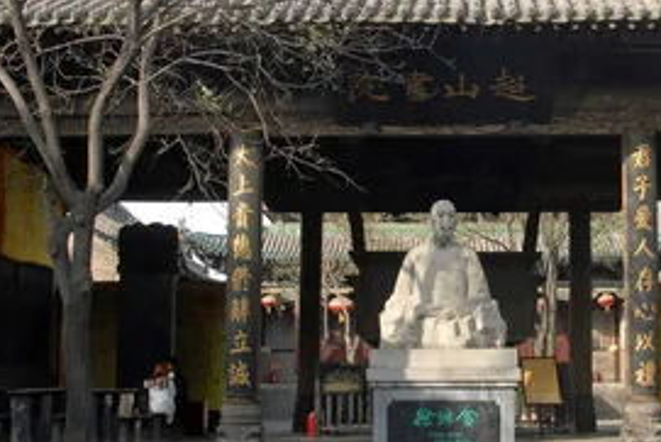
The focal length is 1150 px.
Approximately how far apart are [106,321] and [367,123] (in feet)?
21.3

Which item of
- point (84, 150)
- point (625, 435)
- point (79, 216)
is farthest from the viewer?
point (84, 150)

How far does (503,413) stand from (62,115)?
6598mm

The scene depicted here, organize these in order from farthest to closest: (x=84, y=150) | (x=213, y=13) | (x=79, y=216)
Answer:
1. (x=84, y=150)
2. (x=213, y=13)
3. (x=79, y=216)

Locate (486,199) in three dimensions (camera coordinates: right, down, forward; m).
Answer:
(2.20, -0.31, 16.08)

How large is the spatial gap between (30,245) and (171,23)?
9.24 meters

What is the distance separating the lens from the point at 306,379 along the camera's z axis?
16760 mm

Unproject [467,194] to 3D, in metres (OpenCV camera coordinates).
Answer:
(1.93, -0.38, 16.17)

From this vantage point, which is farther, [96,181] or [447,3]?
[447,3]

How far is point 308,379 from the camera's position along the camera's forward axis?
1676 centimetres

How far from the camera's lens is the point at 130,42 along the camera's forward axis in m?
7.08

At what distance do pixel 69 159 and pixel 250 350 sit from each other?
5.01 meters

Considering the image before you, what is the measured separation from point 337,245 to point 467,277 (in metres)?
19.1

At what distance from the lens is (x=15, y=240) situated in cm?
1565

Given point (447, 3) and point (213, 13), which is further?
point (447, 3)

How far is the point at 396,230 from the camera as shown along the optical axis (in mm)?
26748

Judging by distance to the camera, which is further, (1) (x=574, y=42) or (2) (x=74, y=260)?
(1) (x=574, y=42)

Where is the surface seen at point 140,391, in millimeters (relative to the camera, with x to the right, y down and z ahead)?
(-2310, 2092, 14414)

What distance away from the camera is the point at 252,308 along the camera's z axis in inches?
462

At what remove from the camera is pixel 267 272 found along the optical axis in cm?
2649

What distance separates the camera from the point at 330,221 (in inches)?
1096

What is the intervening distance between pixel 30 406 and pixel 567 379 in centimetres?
722

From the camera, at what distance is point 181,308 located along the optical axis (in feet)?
56.5
